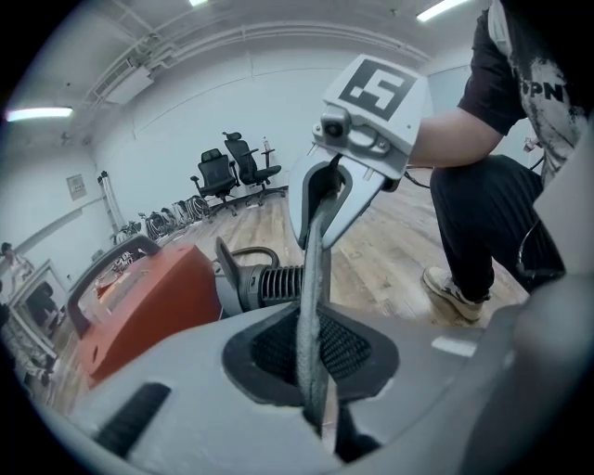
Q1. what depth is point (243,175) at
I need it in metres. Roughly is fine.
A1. 1.91 m

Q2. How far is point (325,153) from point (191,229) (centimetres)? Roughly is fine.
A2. 231 cm

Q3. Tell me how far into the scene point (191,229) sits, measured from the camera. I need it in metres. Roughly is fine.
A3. 1.75 m

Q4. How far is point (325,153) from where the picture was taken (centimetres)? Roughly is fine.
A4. 13 cm

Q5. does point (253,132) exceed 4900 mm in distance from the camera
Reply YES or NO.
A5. NO

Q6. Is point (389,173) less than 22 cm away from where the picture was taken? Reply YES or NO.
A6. YES

